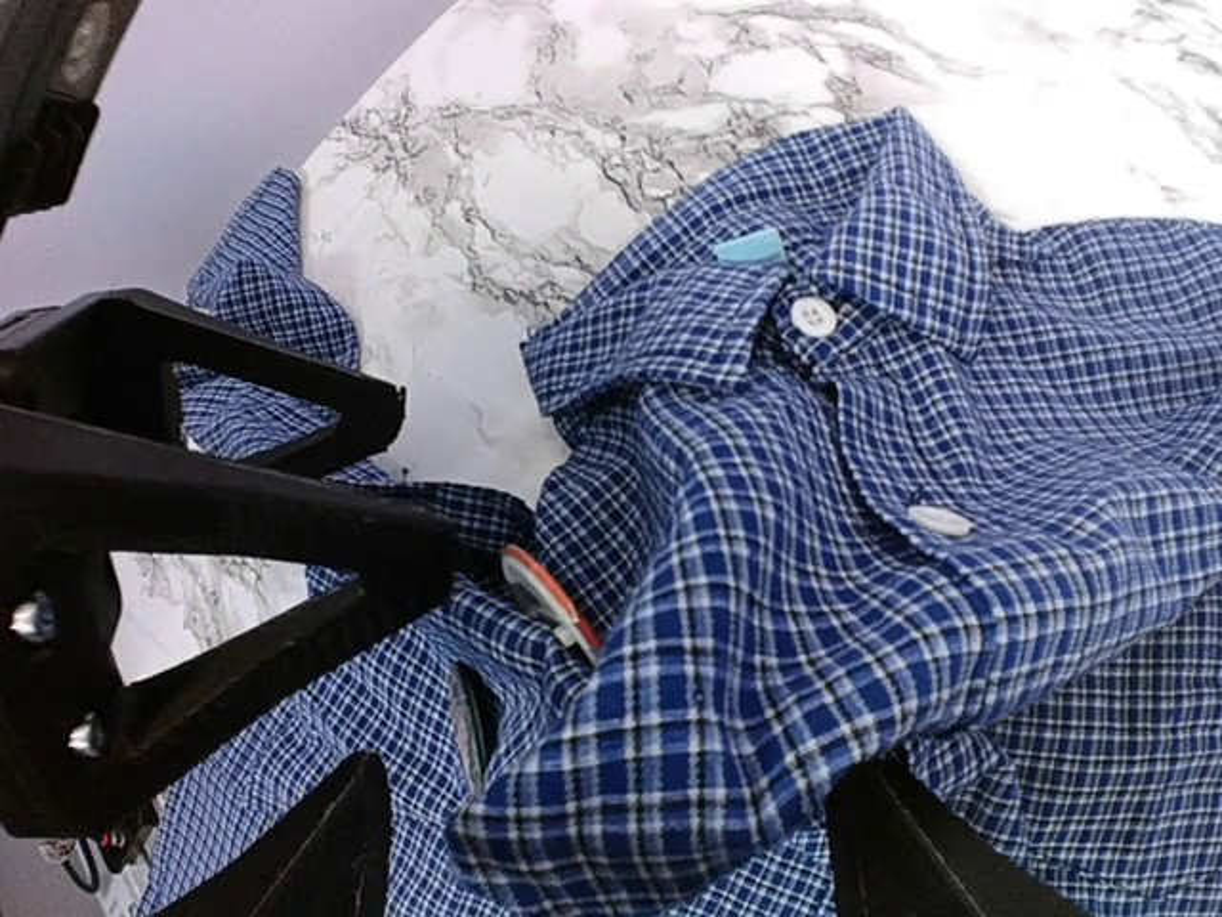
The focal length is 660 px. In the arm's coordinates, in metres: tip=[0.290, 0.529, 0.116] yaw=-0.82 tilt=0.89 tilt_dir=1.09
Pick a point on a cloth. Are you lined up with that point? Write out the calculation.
Cloth: pixel (1007, 381)
Going straight down, the gripper lands at: (602, 788)
Error right in the image: about 0.094 m
Error up in the image: about 0.092 m
Image right, in the arm's axes = (cos(yaw), sin(yaw)) = (cos(-0.82), sin(-0.82)) = (0.682, -0.731)
Image up, in the arm's axes = (-sin(yaw), cos(yaw)) = (0.731, 0.682)
Move = error right * image right + error up * image up = 0.094 * (0.682, -0.731) + 0.092 * (0.731, 0.682) = (0.131, -0.006) m
Goal = tip + move = (0.290, 0.529) + (0.131, -0.006) = (0.421, 0.523) m
Distance to move = sqrt(0.131^2 + (-0.006)^2) = 0.131 m
Lined up (within 0.02 m)? 0.131 >= 0.02, so no
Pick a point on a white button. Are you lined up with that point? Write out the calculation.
White button: pixel (940, 520)
Going straight down, the gripper lands at: (602, 788)
Error right in the image: about 0.058 m
Error up in the image: about 0.043 m
Image right, in the arm's axes = (cos(yaw), sin(yaw)) = (cos(-0.82), sin(-0.82)) = (0.682, -0.731)
Image up, in the arm's axes = (-sin(yaw), cos(yaw)) = (0.731, 0.682)
Move = error right * image right + error up * image up = 0.058 * (0.682, -0.731) + 0.043 * (0.731, 0.682) = (0.071, -0.013) m
Goal = tip + move = (0.290, 0.529) + (0.071, -0.013) = (0.361, 0.516) m
Distance to move = sqrt(0.071^2 + (-0.013)^2) = 0.072 m
Lined up (within 0.02 m)? 0.072 >= 0.02, so no
